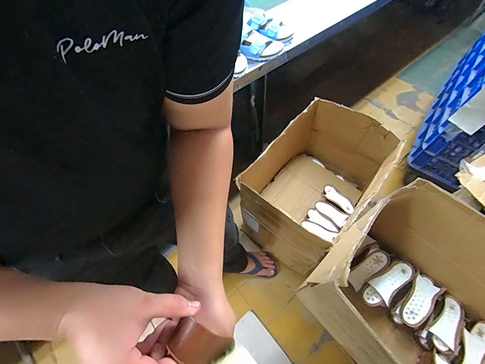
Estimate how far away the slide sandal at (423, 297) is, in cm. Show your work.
Endpoints: (432, 280), (405, 324)
Physical span ≈ 16.6 cm
Span in the image = sqrt((432 - 405)^2 + (324 - 280)^2) = 52 px
Focal length ≈ 230 px
Depth = focal length * physical span / span in the image = 230 * 16.6 / 52 = 73.4 cm
